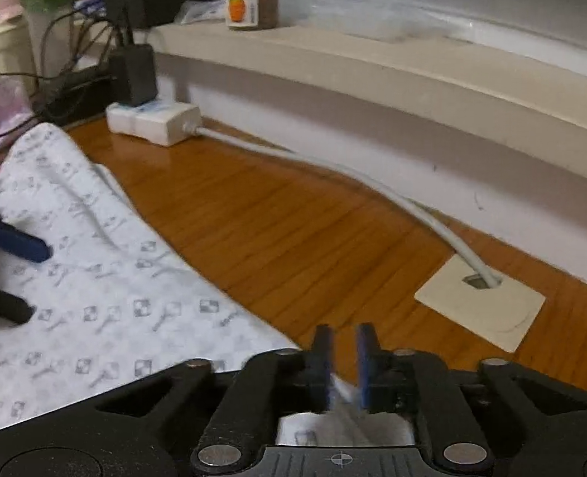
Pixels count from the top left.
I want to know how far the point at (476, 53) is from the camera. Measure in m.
0.263 meters
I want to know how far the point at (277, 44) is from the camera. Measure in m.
0.287 meters
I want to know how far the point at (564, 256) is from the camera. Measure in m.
0.235 meters
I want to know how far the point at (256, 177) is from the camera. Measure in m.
0.350 meters
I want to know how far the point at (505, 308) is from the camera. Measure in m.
0.218 meters
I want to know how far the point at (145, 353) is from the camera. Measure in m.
0.179 meters
